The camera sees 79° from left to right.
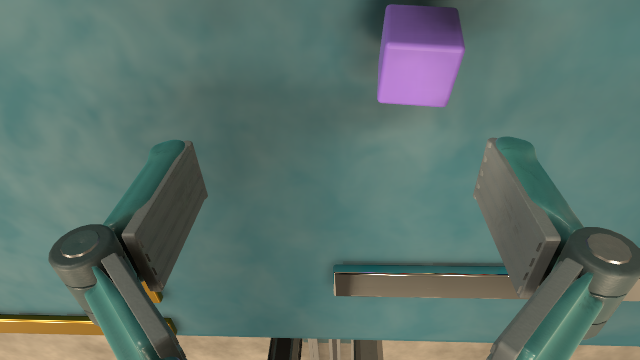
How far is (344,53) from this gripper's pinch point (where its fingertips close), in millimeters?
73

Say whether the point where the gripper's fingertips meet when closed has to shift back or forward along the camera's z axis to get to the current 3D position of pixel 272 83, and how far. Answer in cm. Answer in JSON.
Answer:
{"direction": "forward", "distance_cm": 5.9}

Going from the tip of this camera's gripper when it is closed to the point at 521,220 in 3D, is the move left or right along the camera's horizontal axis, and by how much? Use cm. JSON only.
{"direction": "right", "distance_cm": 4.7}

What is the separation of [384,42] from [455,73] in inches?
1.12

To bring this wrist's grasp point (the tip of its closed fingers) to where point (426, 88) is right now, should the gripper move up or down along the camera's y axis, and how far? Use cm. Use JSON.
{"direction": "up", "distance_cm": 3.0}

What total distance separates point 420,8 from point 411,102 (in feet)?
0.116

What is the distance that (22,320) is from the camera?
33.9 centimetres

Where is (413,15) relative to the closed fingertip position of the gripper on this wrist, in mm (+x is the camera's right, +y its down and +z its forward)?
(29, -57, 10)

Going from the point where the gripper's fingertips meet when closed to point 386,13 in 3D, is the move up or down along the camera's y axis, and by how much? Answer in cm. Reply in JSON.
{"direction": "up", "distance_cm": 5.9}

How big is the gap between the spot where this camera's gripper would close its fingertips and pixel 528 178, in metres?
0.059

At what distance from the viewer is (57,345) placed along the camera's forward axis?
2.037 meters

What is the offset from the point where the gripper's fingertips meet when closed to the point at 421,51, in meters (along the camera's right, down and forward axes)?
(0.030, -0.040, 0.000)

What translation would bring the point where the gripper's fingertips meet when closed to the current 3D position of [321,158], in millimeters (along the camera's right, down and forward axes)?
(-5, -8, 86)

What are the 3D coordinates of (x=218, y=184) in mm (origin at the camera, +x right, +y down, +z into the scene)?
(-62, 3, 239)

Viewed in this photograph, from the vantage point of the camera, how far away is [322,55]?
18.5 cm

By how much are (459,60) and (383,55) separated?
2.7cm

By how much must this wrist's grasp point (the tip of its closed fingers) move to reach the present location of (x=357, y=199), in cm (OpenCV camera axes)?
(1.7, 1.7, 10.4)

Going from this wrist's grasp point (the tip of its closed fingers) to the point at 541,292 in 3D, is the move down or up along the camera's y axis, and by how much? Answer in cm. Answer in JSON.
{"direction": "down", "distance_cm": 2.8}

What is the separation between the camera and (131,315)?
0.080 meters

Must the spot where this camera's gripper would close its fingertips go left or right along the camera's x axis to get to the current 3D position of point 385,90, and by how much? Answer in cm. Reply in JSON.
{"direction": "right", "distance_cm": 2.0}
